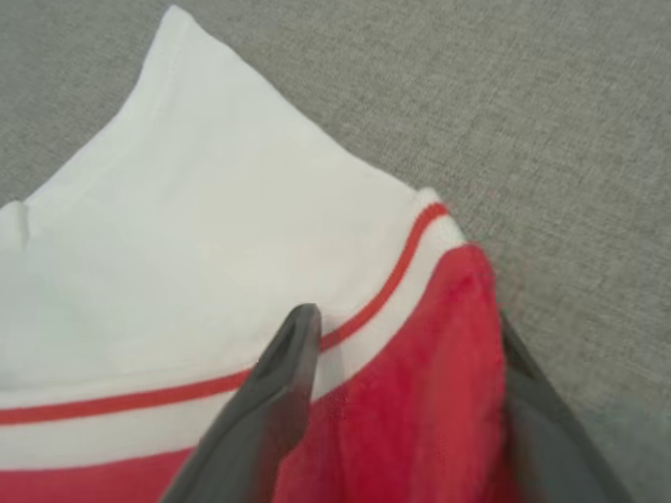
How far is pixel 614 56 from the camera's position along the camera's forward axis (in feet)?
0.36

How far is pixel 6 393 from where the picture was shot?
0.12m

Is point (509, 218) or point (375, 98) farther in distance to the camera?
point (375, 98)

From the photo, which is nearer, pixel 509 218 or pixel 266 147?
pixel 509 218

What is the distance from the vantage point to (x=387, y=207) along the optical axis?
0.11 m

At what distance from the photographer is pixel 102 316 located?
122 mm

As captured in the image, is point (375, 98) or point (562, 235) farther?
point (375, 98)

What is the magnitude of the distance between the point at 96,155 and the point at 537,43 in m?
0.13

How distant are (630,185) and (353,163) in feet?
0.22

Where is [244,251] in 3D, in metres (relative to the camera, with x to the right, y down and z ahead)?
(-0.024, 0.000, 0.122)

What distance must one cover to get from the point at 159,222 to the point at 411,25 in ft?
0.29

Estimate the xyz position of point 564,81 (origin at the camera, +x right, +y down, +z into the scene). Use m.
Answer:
(0.057, -0.042, 0.111)

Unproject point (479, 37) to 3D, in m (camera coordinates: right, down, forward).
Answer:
(0.039, -0.058, 0.123)

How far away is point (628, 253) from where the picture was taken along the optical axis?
8.9 cm

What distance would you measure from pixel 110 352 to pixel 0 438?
3.1cm

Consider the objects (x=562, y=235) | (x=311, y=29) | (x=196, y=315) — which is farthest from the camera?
(x=311, y=29)

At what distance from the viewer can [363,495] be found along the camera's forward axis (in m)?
0.09

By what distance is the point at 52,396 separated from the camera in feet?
0.37

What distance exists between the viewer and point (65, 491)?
0.339 feet

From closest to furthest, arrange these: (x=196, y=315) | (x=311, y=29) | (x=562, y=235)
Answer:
(x=562, y=235)
(x=196, y=315)
(x=311, y=29)

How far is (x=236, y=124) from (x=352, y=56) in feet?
0.13

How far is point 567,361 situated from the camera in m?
0.08

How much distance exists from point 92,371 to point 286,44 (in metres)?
0.10
